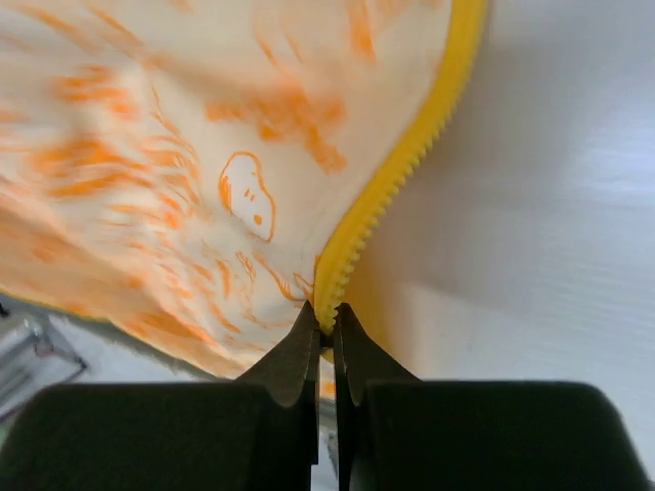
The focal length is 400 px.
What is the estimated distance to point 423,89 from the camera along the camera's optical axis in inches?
5.35

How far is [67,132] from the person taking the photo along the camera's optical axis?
0.220 metres

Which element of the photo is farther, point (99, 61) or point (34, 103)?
point (34, 103)

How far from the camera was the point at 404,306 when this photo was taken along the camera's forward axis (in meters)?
0.212

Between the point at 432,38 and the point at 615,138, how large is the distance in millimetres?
66

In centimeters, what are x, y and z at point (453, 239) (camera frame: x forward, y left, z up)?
(17.4, -5.1, 0.5)

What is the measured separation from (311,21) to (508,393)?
0.144 metres

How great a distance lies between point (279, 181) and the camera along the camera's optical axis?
18.3 cm

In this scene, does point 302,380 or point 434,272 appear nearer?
point 302,380

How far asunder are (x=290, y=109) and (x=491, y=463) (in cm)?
15.6

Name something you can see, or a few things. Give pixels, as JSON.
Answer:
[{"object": "toothed yellow zipper strip", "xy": [385, 189]}]

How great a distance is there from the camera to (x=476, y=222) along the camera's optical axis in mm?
164

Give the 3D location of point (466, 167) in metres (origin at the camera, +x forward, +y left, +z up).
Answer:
(0.152, -0.050, 0.032)

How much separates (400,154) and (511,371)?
0.439 feet

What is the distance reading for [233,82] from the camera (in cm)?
16.8

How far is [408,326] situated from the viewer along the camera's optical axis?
8.66 inches

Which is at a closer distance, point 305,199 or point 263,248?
point 305,199

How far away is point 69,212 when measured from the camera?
0.837 feet
